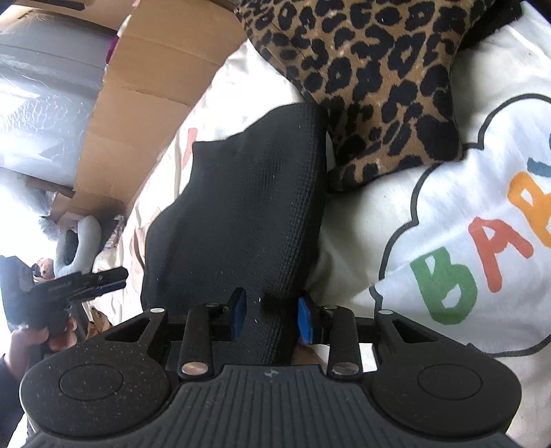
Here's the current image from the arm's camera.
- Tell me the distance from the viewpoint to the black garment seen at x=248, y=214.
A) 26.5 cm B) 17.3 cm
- B) 17.3 cm
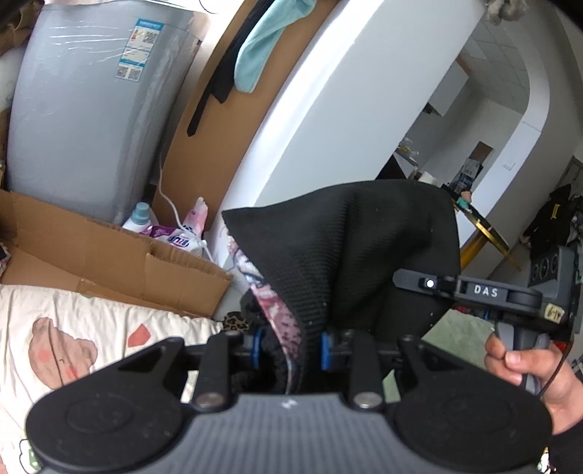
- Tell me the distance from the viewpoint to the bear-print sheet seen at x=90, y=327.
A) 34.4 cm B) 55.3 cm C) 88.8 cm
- B) 55.3 cm
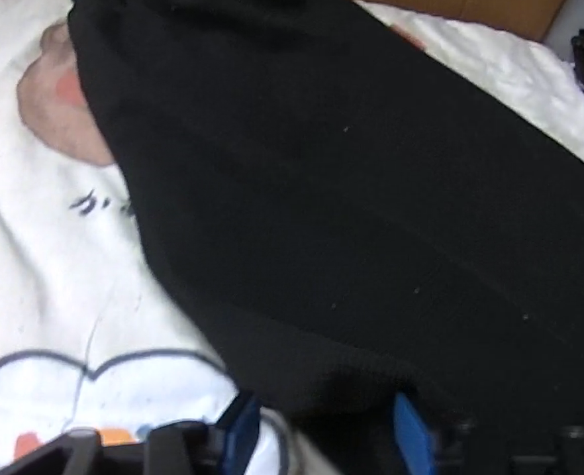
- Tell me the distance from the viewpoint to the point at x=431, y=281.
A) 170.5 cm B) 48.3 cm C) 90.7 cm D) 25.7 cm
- D) 25.7 cm
